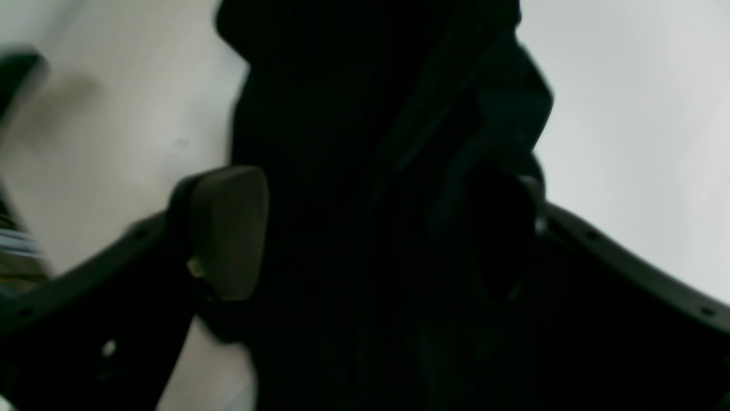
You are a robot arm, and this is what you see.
[request] If I'm looking through this camera, how far away is the surface at (5, 182), in inches?
[reply] 16.9 inches
[request] Which is closest to the camera between the surface at (100, 87) and the surface at (79, 212)?
[reply] the surface at (79, 212)
[request] Camera-wise, the surface at (618, 35) or the surface at (37, 162), which is closer?
[reply] the surface at (618, 35)
[request] Using depth, how far is the surface at (79, 212) from the surface at (37, 162), in inches?
[reply] 5.5 inches
[request] Along the viewing direction, how far away is the surface at (52, 104), in inches?
[reply] 17.6 inches
